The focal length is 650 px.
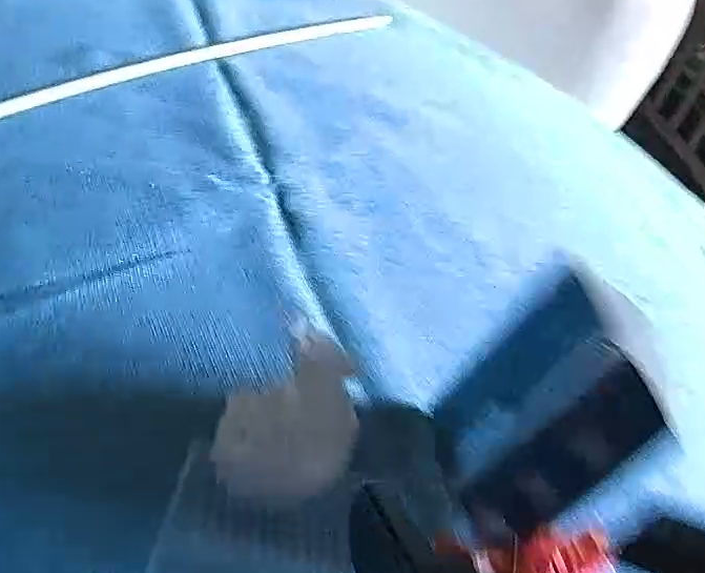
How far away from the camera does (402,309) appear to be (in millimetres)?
299

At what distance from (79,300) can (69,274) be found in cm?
1.4

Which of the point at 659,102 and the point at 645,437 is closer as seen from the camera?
the point at 645,437

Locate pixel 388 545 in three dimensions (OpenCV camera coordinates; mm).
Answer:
(7, 41, 100)

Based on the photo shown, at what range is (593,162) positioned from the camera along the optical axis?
0.485m

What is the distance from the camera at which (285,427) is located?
236mm

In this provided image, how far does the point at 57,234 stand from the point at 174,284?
0.186 feet

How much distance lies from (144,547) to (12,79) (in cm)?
27.2

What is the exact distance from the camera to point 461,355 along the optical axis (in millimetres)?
294

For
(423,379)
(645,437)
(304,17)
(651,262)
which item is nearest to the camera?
(645,437)

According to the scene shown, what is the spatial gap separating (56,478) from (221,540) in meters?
0.059

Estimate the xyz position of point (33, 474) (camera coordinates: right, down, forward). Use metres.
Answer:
(-0.103, 0.063, 0.187)

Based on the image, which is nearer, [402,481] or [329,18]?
[402,481]

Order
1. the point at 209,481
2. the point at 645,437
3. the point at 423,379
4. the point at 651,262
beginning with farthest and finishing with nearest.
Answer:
the point at 651,262
the point at 423,379
the point at 209,481
the point at 645,437

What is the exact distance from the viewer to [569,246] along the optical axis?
390 mm

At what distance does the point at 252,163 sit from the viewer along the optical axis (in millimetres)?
330

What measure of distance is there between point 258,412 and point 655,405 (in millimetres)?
141

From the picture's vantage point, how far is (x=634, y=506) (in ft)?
0.909

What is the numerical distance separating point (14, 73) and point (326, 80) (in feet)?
0.653

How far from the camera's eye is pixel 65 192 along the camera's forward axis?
0.272m

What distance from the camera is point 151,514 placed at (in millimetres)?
195

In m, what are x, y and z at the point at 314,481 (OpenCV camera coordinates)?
(-0.012, 0.070, 0.226)
